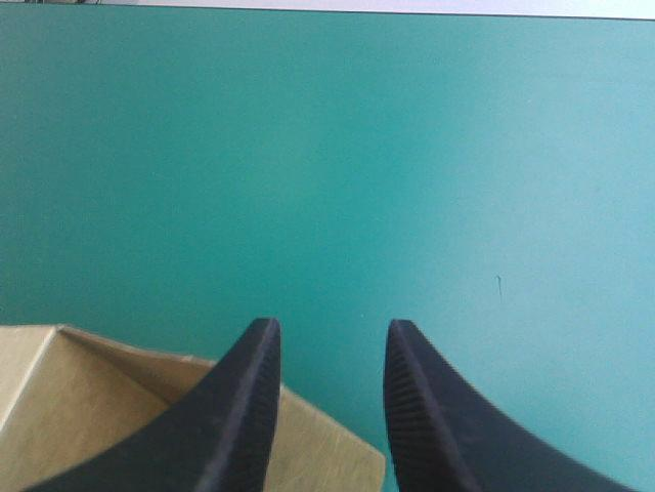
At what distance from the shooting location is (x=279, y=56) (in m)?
0.48

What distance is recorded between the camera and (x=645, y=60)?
35.8cm

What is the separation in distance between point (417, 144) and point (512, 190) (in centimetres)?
8.0

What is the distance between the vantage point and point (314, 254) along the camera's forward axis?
1.285 feet

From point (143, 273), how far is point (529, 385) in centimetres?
31.6

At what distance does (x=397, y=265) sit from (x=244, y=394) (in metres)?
0.29

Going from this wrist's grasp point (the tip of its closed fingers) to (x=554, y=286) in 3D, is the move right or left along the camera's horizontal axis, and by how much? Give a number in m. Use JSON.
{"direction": "right", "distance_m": 0.144}

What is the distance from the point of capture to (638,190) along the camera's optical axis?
0.33 m

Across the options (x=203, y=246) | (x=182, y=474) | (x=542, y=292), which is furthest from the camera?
(x=203, y=246)

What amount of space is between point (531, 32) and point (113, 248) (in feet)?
1.30

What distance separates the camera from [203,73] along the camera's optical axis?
19.79 inches

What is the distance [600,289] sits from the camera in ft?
1.04

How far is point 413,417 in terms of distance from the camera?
91 mm

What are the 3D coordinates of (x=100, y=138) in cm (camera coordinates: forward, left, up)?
(51.8, 22.9, 8.5)

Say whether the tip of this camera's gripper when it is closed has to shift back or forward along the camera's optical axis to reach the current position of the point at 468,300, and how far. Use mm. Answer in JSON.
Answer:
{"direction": "forward", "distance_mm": 217}

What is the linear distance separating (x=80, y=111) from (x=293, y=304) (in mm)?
339

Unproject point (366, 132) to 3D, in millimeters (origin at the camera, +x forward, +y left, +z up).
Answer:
(414, -33, 74)

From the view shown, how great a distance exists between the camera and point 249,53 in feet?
1.61

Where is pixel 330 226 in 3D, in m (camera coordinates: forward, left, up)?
(0.396, -0.003, -0.003)

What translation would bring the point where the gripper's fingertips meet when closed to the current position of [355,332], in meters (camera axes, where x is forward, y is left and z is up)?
(0.235, -0.019, -0.046)

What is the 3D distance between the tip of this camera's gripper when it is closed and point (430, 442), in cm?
4.7

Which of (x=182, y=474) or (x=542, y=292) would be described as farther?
(x=542, y=292)

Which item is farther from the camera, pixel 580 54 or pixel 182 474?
pixel 580 54

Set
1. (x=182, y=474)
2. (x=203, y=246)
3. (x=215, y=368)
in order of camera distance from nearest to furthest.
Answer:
(x=182, y=474) < (x=215, y=368) < (x=203, y=246)

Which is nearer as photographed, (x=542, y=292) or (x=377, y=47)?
(x=542, y=292)

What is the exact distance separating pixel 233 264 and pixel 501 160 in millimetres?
223

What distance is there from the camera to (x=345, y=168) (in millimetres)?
410
